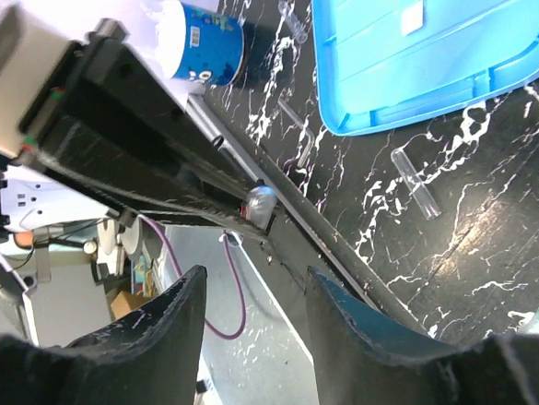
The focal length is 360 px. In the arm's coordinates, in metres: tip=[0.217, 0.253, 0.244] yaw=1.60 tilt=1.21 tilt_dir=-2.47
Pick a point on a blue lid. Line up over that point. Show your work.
Blue lid: at (400, 62)
Going straight down, the gripper lands at: (514, 244)
Offset right in the picture ≈ -0.089 m
Offset up in the picture ≈ 0.166 m
Picture right, in the arm's axes = (cos(yaw), sin(yaw)) = (cos(1.60), sin(1.60)) = (-0.029, 1.000)
Picture up, in the arm's axes = (-sin(yaw), cos(yaw)) = (-1.000, -0.029)
Move = offset right · picture right + offset up · picture up = -0.089 · (-0.029, 1.000) + 0.166 · (-1.000, -0.029) = (-0.163, -0.094) m
New position = tip + move = (0.217, 0.253) + (-0.163, -0.094) = (0.054, 0.159) m
Length of the move = √((-0.163)² + (-0.094)²) = 0.188 m
Lined up before the move (within 0.02 m)? 0.188 ≥ 0.02, so no
